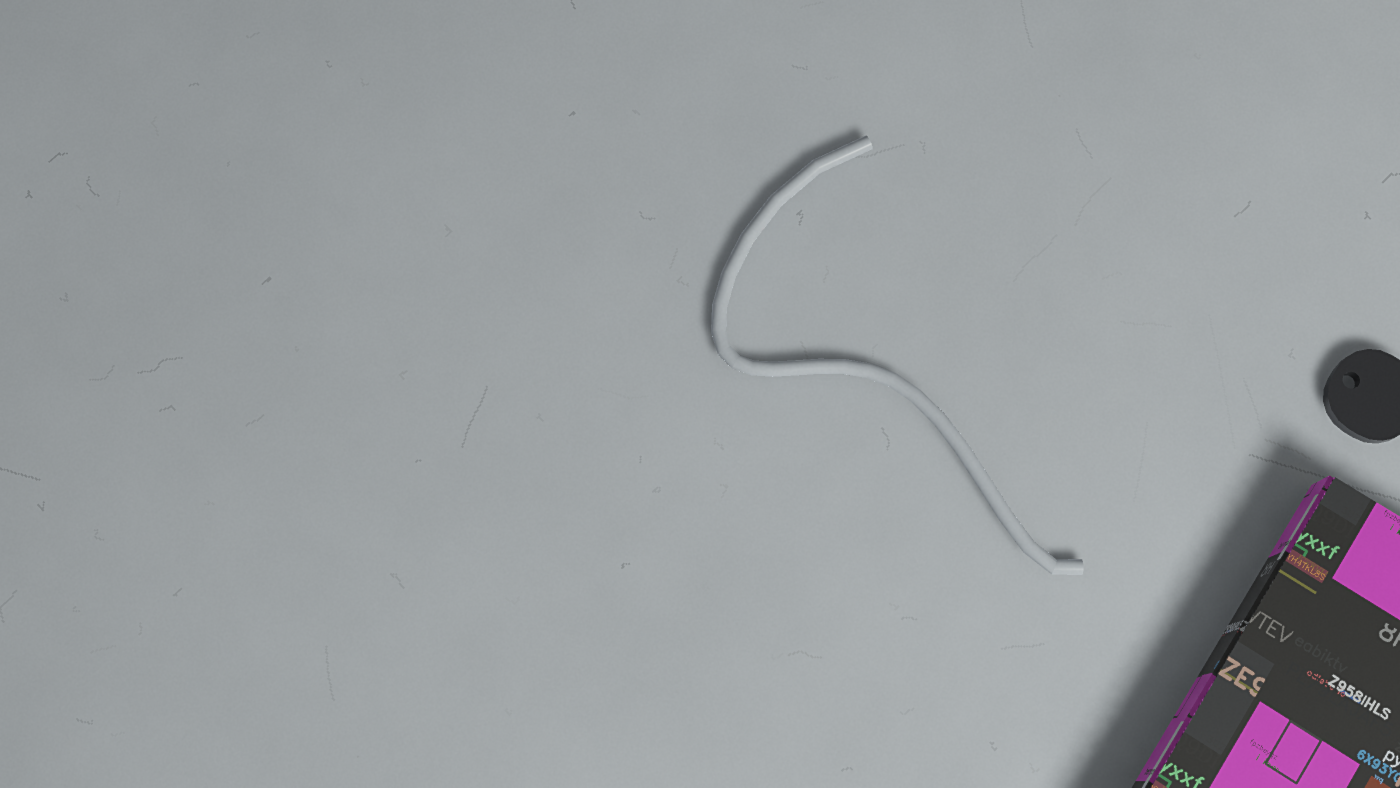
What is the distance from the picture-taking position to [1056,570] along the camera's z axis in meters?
0.415

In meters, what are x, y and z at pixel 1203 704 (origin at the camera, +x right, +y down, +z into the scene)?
(0.109, 0.067, 0.397)

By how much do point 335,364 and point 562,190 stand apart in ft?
0.223

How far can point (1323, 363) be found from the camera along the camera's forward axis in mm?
427

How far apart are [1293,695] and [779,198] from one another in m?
0.161

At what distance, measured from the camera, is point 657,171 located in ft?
1.444

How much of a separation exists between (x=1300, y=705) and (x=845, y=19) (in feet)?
0.628

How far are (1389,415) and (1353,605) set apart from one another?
0.048 metres

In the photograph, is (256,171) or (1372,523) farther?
(256,171)

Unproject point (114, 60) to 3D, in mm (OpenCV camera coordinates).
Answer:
(-143, -82, 449)

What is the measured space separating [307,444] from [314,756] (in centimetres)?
7.2

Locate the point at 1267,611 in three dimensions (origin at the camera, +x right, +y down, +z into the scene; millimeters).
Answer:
(124, 48, 401)

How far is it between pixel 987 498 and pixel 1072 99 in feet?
0.330

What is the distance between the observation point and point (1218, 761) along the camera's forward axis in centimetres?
39.4

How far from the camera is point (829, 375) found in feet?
1.406

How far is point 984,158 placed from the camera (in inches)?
17.29

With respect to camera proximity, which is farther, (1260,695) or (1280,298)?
(1280,298)

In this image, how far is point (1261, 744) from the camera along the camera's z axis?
0.395 metres

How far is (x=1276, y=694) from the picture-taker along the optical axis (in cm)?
39.7

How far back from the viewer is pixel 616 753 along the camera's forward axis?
411 millimetres
